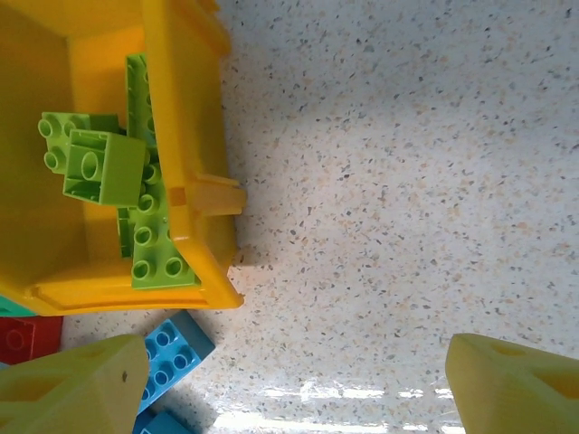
1. What would it take, sideways and vertically, for the arm to point at the yellow bin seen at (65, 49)?
(a) 13.8cm right; 7.1cm up
(b) 13.8cm left; 7.1cm down
(c) 13.8cm right; 7.1cm down
(d) 13.8cm left; 7.1cm up
(d)
2. Left or right of the claw is the blue brick seen at (177, 345)?
(a) right
(b) left
(b)
3. How much farther forward along the approach axis is the yellow bin than the fingertips?
(a) 43.2cm
(b) 26.8cm
(c) 16.6cm
(c)
